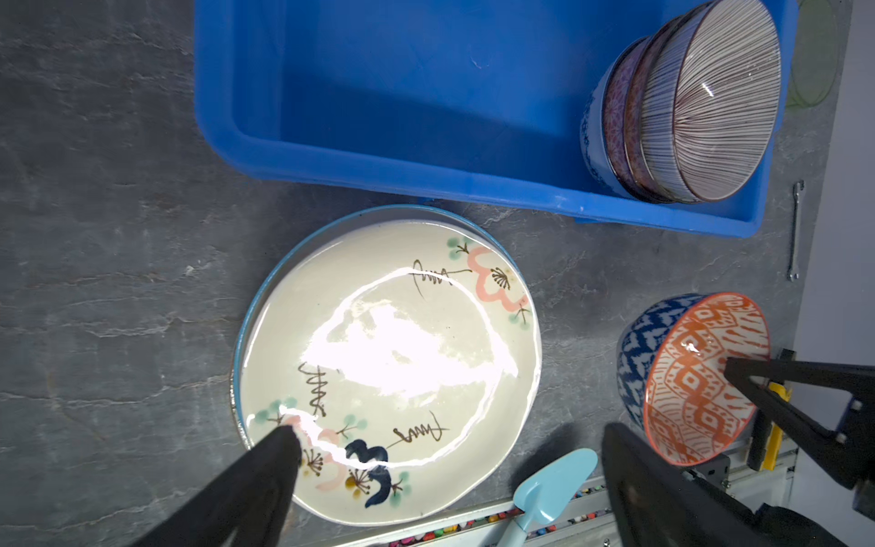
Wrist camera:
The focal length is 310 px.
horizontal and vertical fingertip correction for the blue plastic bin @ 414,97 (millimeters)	left 18; up 91
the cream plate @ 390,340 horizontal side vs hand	left
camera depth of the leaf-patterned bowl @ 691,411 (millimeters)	246
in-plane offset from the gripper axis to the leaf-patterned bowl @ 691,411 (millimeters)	right 200; down 118
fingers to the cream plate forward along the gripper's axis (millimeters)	110
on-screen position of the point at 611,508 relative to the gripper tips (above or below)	below
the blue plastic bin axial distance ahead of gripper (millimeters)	192
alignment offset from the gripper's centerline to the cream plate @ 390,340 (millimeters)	left 35; down 51
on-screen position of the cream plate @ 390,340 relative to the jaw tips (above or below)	above
